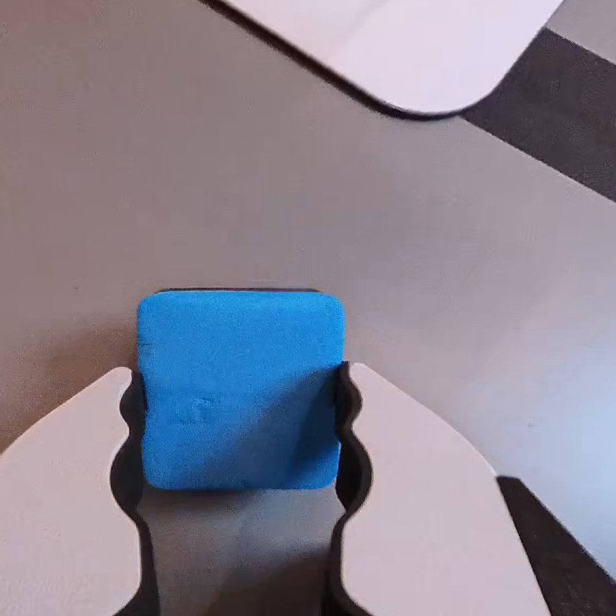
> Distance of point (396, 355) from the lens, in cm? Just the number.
17.3
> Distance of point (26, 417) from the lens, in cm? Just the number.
15.0
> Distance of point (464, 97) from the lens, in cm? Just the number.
20.6
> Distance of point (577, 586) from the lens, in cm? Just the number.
7.2
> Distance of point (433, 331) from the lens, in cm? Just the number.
17.7
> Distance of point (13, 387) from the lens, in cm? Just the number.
15.3
